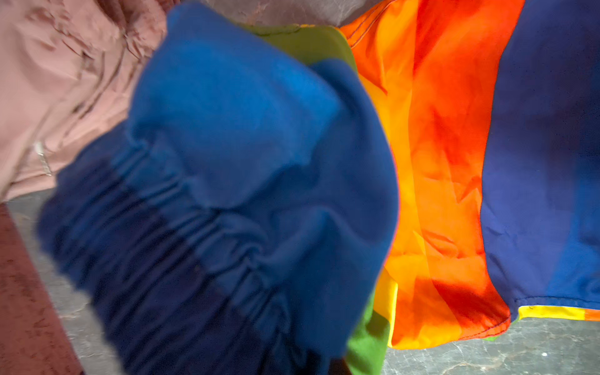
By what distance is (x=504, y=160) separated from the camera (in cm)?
18.0

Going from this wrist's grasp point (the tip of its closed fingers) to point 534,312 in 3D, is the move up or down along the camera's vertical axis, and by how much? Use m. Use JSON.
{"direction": "down", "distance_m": 0.060}

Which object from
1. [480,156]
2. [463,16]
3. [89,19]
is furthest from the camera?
[480,156]

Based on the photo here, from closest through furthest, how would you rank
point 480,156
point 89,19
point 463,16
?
point 89,19
point 463,16
point 480,156

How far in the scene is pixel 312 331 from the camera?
0.072 metres

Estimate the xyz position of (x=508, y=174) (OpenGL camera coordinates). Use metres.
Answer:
(0.181, 0.009, -0.180)

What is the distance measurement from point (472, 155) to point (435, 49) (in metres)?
0.091

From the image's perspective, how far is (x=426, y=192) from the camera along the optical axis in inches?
7.80

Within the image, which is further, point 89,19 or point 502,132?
point 502,132

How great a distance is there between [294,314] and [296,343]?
0.038 ft

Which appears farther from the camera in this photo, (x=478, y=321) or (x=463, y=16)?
(x=478, y=321)

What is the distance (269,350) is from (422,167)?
191 millimetres

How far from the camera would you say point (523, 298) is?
0.616 ft

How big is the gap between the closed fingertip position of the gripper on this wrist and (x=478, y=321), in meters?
0.198

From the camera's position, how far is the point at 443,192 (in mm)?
198

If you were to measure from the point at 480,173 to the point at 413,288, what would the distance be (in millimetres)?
115

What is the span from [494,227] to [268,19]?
0.892ft

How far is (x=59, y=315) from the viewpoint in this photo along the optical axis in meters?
0.321

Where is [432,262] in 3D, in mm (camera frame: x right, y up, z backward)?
(131, -69, -204)

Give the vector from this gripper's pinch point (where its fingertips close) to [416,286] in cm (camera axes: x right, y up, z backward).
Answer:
(11.1, -3.7, -10.3)

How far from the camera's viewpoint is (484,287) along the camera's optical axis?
19.8 cm

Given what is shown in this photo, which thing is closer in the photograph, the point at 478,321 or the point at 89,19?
the point at 89,19

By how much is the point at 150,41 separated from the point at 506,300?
38.3 centimetres

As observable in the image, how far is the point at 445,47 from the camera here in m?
0.168

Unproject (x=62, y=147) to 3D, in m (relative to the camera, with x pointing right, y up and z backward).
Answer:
(-0.224, 0.035, -0.201)

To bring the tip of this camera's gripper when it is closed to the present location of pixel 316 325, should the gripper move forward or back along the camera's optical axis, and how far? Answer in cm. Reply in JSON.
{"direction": "back", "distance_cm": 2.3}

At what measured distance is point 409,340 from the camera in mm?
172
